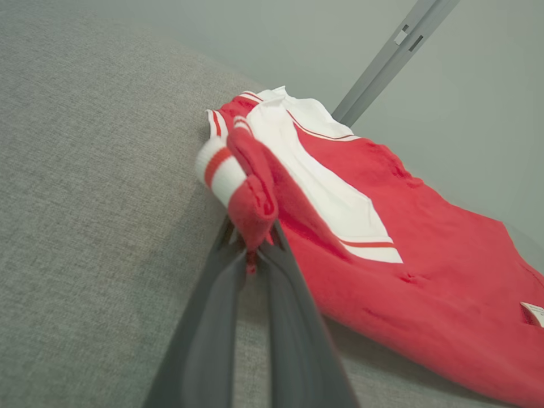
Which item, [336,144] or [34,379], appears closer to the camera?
[34,379]

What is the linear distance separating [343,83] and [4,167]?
67.0cm

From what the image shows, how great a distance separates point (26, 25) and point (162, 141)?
160 millimetres

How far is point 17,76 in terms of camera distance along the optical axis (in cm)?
15.6

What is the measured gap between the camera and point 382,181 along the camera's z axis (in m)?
0.309

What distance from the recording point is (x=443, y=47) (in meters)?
0.603

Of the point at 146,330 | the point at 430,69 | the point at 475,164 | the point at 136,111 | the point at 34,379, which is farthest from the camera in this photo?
the point at 475,164

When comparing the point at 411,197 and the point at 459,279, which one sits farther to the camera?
the point at 411,197

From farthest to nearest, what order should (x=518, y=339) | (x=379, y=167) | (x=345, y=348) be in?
1. (x=379, y=167)
2. (x=518, y=339)
3. (x=345, y=348)

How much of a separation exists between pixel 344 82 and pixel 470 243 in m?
0.467

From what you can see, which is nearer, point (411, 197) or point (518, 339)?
point (518, 339)

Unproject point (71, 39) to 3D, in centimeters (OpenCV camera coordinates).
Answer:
(-16.8, -13.9, 20.7)

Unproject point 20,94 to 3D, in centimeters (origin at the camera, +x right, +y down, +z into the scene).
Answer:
(-15.6, -6.8, 14.9)

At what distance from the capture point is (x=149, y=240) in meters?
0.138

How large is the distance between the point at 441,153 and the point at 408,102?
19.0cm

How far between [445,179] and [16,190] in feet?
3.129

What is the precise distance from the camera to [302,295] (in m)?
0.071

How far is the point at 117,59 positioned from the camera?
220 mm

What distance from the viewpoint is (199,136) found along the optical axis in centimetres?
20.7

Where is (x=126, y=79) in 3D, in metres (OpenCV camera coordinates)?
(-0.117, -0.101, 0.208)

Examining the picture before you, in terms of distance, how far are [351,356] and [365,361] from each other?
0.010 metres

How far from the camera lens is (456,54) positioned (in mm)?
612

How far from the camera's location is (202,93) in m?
0.250
